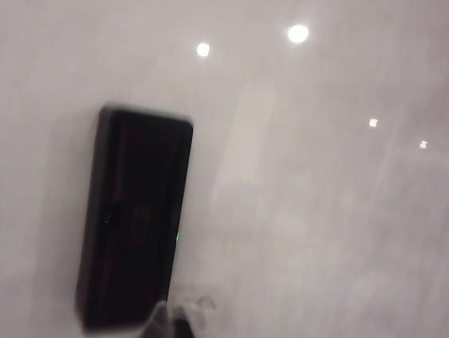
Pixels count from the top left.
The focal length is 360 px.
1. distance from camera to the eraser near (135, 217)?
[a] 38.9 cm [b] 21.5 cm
b
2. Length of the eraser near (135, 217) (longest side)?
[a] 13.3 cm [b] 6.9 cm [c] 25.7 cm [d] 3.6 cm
a
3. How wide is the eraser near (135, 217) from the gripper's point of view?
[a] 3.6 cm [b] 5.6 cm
b
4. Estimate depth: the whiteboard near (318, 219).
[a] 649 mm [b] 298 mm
b
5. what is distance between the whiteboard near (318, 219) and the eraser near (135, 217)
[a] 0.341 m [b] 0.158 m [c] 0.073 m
b
